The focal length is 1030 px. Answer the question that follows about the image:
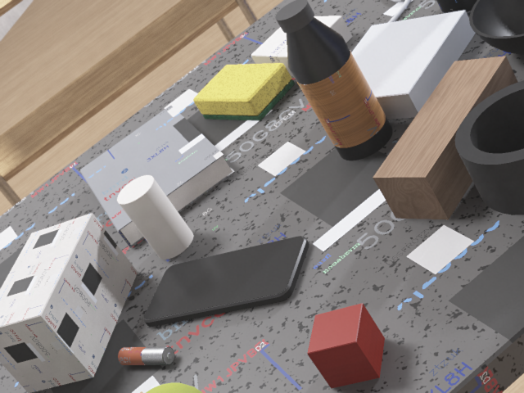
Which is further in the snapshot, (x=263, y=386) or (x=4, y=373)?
(x=4, y=373)

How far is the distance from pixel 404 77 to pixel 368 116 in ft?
0.20

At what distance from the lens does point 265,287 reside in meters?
0.81

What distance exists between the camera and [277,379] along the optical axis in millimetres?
729

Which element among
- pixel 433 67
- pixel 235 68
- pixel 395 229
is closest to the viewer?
pixel 395 229

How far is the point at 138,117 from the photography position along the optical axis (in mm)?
1228

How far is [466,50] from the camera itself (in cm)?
95.6

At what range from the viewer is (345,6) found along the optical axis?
3.856ft

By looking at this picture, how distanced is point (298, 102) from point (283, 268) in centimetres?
27.6

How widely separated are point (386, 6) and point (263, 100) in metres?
0.18

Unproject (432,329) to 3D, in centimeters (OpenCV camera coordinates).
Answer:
(11.4, 8.9, 68.9)

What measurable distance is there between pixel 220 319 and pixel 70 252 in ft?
0.48

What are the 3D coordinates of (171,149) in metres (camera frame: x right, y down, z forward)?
(-0.093, -0.048, 1.057)

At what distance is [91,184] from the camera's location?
109.0cm

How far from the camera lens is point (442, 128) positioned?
790 millimetres

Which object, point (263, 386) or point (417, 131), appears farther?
point (417, 131)

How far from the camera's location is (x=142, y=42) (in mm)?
2025
